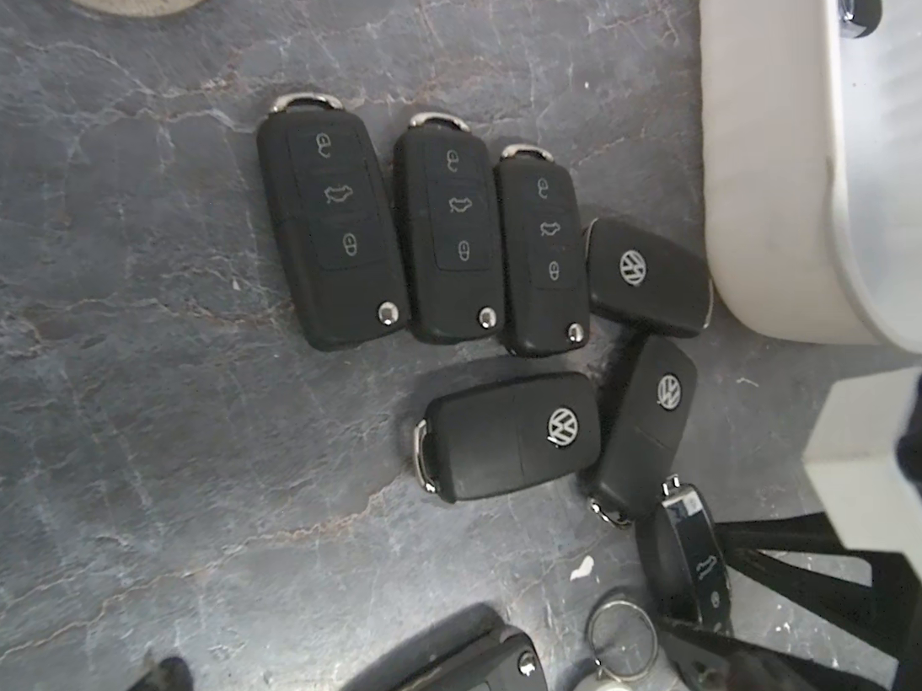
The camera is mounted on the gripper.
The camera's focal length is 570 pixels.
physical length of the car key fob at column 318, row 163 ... 7.1 cm.
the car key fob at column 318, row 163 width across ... 3.3 cm.
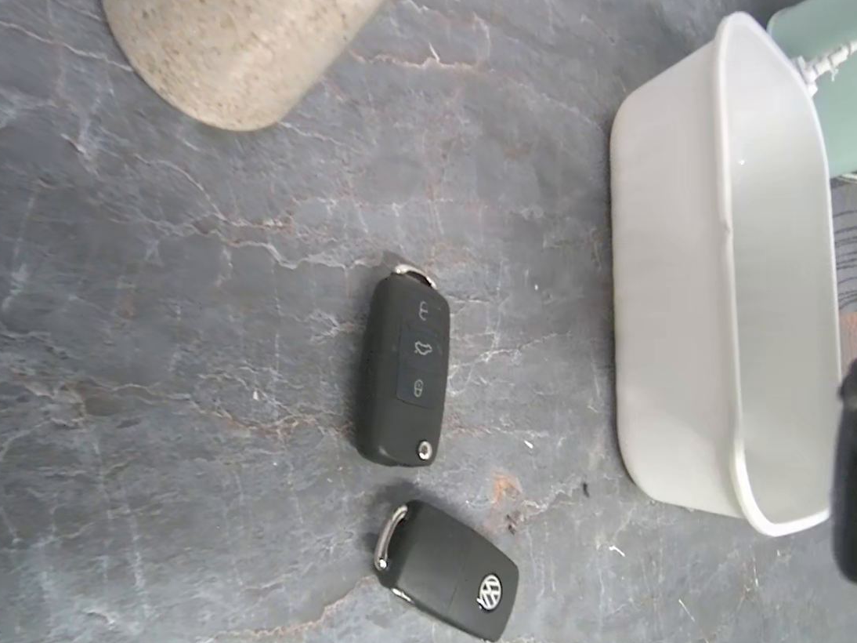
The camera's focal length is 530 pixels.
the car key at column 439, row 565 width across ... 3.2 cm.
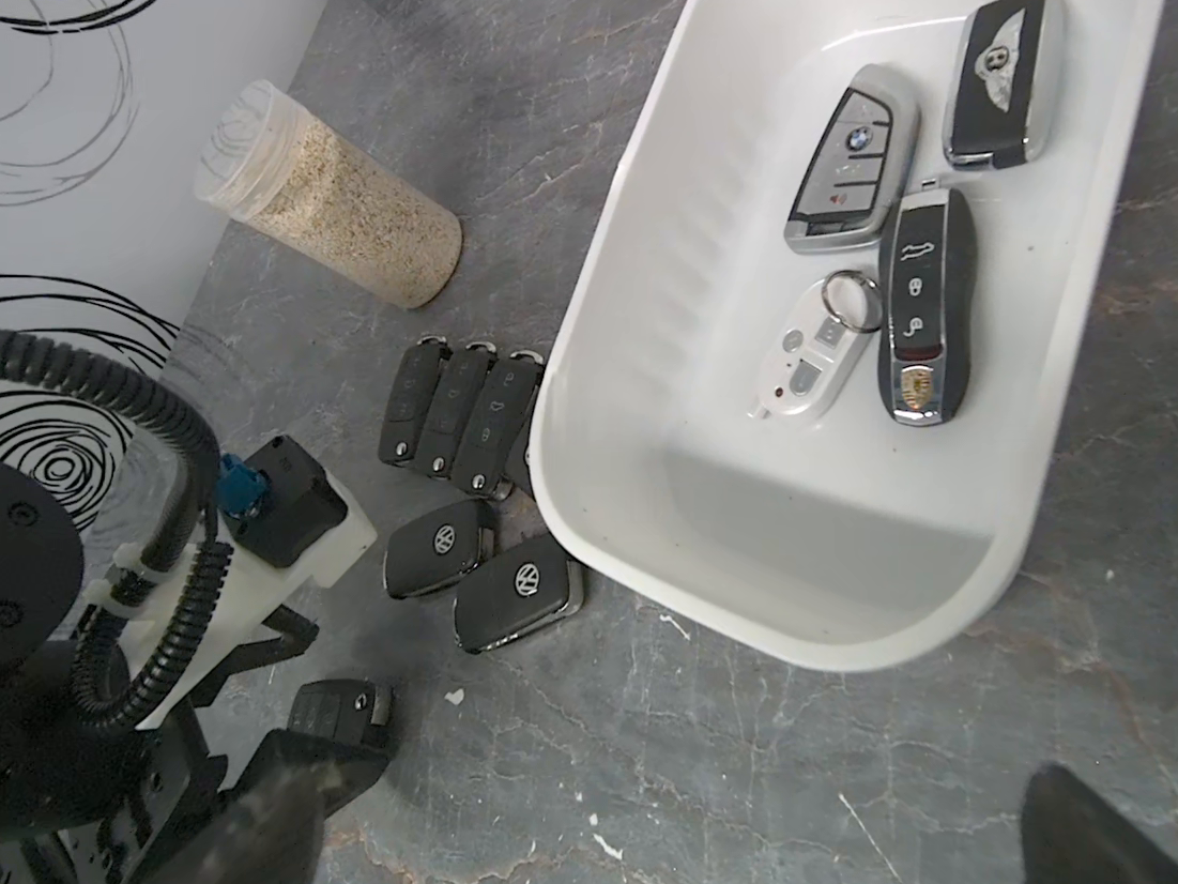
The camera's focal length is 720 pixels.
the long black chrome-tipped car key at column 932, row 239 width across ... 2.6 cm.
